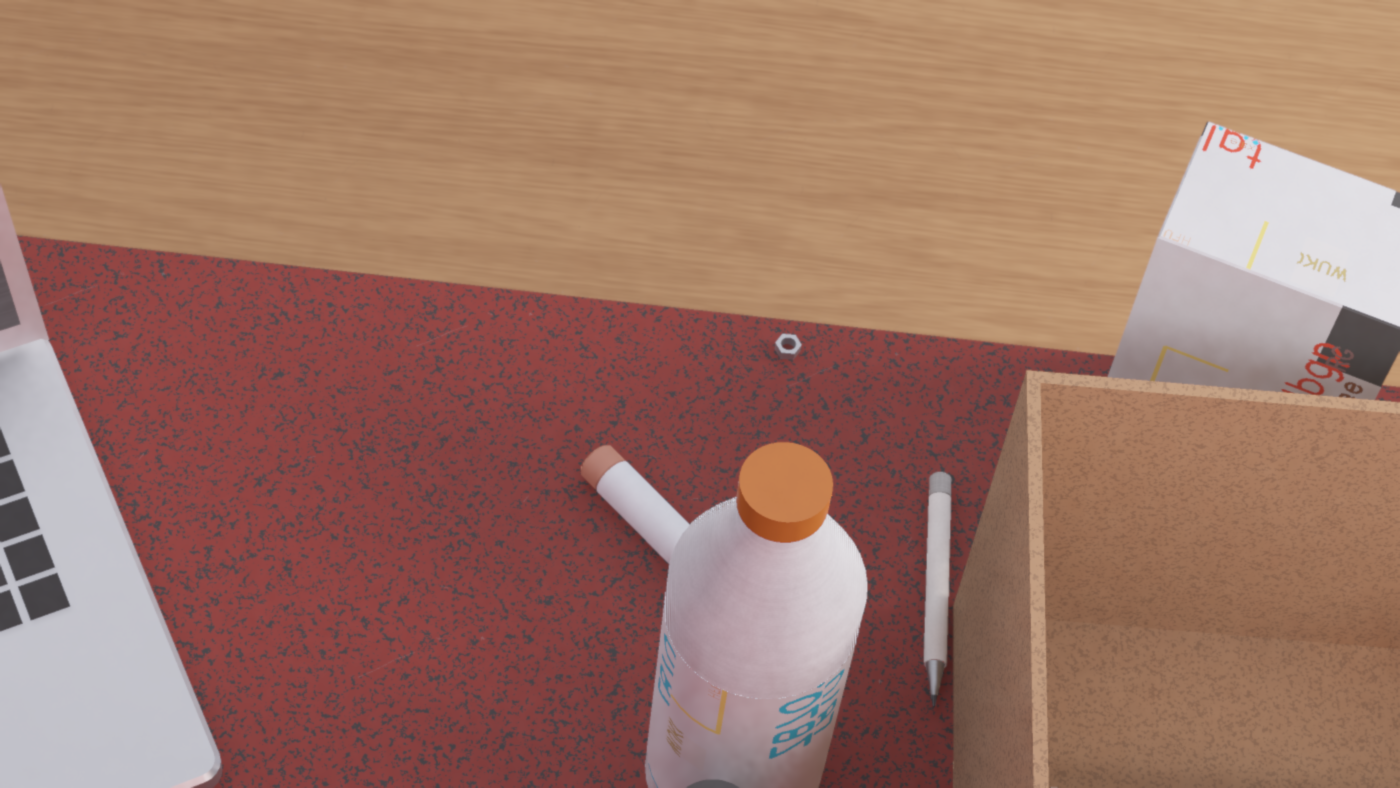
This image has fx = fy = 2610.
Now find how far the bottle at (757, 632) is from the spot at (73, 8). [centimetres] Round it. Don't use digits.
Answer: One hundred sixty-four centimetres.
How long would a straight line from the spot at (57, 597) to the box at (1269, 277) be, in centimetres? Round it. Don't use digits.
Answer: Forty-eight centimetres.
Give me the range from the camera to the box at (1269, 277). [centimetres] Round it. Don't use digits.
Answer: Ninety-six centimetres.
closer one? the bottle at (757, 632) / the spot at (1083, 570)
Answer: The bottle at (757, 632).
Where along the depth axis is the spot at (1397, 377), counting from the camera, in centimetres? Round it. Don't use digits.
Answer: Two hundred twenty-two centimetres.
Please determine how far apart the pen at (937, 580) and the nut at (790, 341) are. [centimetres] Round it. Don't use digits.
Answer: Thirteen centimetres.
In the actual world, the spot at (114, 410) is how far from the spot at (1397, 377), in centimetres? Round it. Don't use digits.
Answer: One hundred forty-one centimetres.
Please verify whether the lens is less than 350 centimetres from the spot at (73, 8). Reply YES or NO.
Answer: YES.
